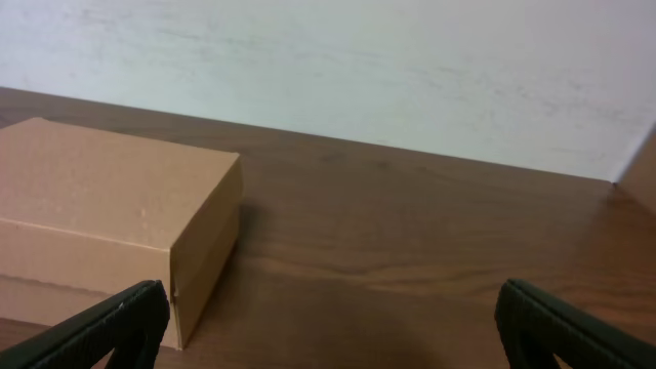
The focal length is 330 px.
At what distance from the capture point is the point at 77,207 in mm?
205

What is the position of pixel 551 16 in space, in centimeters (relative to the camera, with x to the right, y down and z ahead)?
(34.8, -25.5, 50.5)

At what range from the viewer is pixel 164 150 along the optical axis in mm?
284

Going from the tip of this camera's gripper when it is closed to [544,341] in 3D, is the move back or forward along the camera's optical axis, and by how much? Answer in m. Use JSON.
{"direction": "back", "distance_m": 0.022}

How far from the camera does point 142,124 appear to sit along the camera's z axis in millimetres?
556

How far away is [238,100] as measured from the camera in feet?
1.953

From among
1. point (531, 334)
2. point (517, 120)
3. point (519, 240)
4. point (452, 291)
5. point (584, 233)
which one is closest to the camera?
point (531, 334)

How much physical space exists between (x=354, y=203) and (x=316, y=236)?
0.089 meters

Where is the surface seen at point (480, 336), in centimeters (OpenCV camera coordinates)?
(13.7, 13.6, 29.2)

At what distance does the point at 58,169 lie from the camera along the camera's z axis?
236 millimetres

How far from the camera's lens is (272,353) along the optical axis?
25.3 cm

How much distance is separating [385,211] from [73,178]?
33.5 cm

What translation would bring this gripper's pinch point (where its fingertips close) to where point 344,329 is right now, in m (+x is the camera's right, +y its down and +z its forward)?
(0.017, 0.089, 0.185)

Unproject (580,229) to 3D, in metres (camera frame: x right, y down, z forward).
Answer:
(0.367, 0.066, 0.472)

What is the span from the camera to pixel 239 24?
0.531 meters

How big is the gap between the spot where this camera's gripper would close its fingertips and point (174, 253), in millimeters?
134

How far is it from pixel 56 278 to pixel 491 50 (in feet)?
2.000

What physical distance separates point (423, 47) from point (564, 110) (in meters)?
0.277

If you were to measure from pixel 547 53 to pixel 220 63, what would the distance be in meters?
0.538

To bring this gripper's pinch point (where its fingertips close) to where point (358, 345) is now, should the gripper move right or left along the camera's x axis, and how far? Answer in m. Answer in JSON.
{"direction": "right", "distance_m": 0.027}

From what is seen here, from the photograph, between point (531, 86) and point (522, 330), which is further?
point (531, 86)

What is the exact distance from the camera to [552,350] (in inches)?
2.75

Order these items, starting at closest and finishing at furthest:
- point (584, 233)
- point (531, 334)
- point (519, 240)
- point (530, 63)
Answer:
point (531, 334), point (519, 240), point (584, 233), point (530, 63)

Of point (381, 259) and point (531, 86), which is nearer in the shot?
point (381, 259)

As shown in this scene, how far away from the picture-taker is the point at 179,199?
22.9 cm

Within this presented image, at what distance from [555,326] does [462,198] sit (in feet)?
1.515

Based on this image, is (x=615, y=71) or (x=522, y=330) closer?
(x=522, y=330)
